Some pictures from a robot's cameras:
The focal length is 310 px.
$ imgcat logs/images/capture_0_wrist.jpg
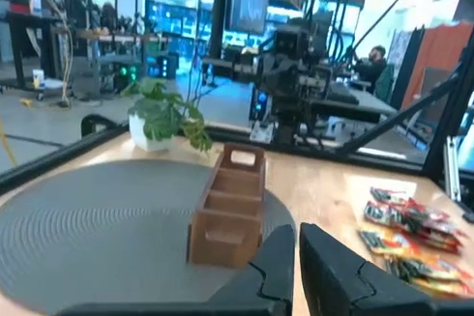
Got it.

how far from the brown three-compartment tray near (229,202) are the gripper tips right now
around 271 mm

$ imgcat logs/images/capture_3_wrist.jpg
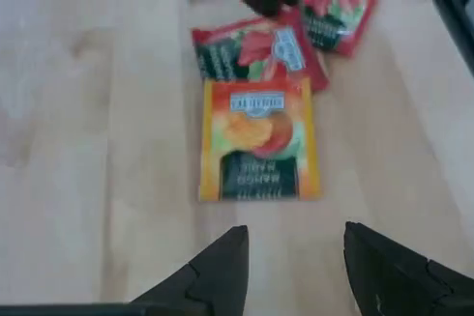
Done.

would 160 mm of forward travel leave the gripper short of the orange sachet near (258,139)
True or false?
false

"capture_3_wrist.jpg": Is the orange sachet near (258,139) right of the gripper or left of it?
left

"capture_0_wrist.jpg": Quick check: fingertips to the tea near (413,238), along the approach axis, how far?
around 311 mm

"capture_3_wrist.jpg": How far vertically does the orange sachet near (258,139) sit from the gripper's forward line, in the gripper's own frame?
up by 14 mm

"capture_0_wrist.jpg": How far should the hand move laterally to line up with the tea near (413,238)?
right by 210 mm

